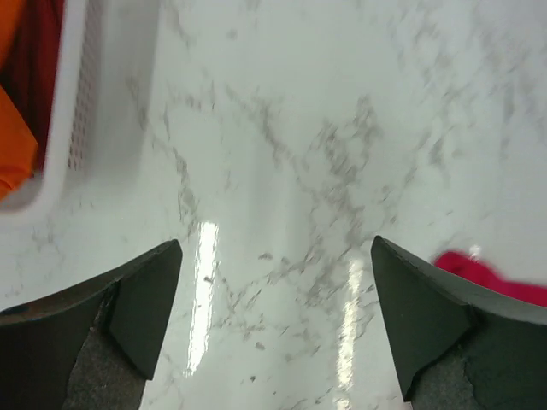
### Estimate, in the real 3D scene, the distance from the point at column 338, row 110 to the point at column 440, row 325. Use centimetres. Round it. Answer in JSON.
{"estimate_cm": 29}

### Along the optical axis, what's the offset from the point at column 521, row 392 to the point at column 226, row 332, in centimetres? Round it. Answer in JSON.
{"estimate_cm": 28}

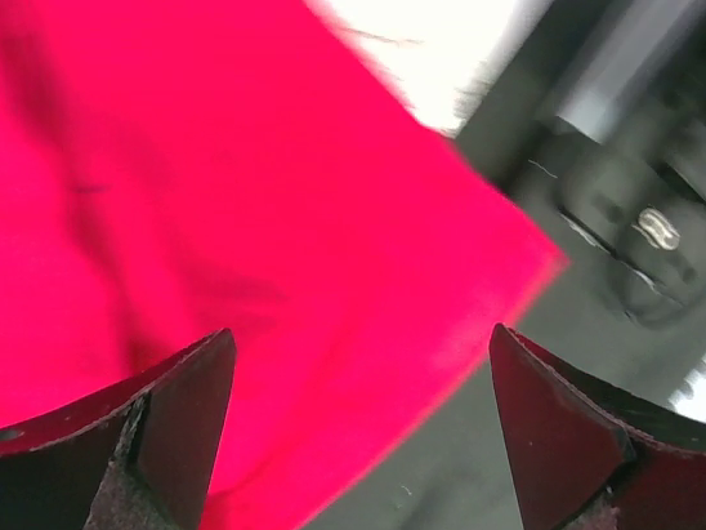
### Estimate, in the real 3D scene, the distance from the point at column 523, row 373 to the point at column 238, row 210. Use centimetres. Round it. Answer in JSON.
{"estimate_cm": 11}

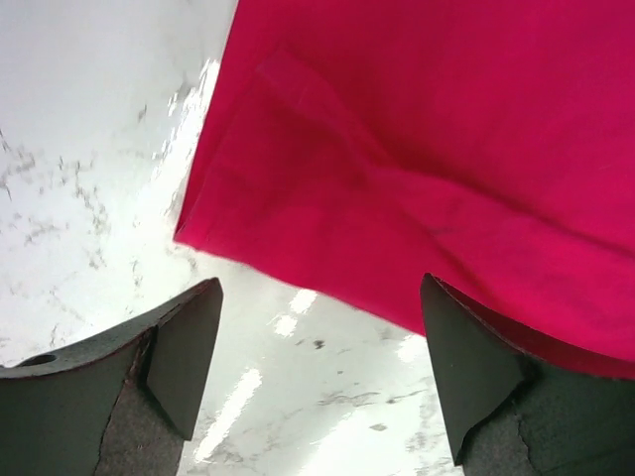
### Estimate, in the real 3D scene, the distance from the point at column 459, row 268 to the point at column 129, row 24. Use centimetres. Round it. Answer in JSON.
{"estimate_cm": 20}

